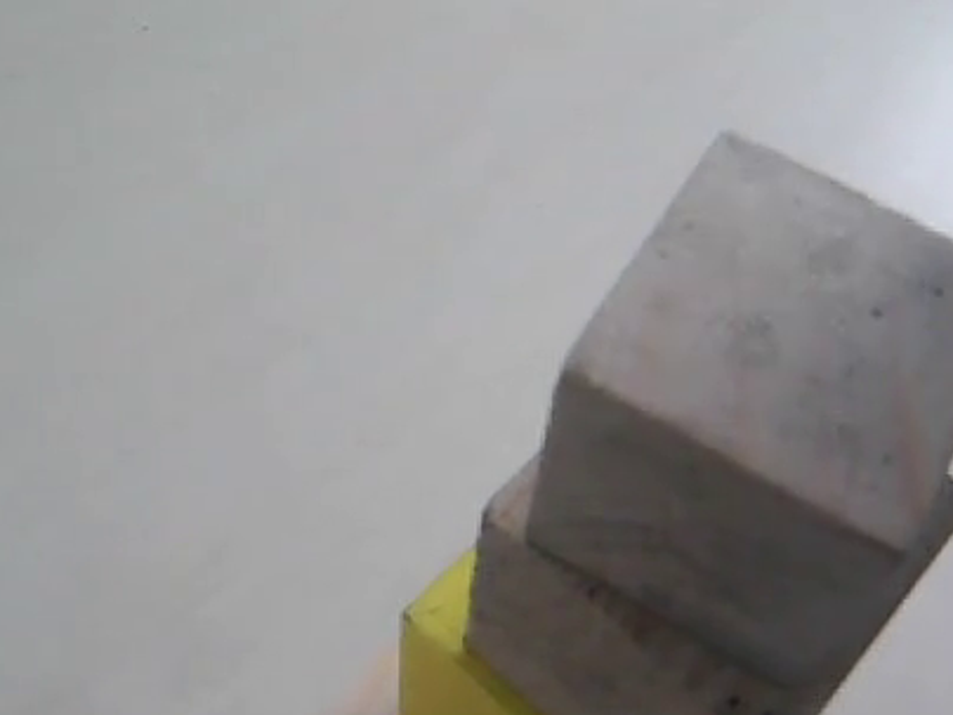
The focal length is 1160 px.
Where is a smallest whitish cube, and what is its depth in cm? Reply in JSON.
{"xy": [770, 390], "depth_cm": 11.5}
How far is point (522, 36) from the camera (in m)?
0.464
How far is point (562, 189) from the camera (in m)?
0.428
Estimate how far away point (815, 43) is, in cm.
48.9
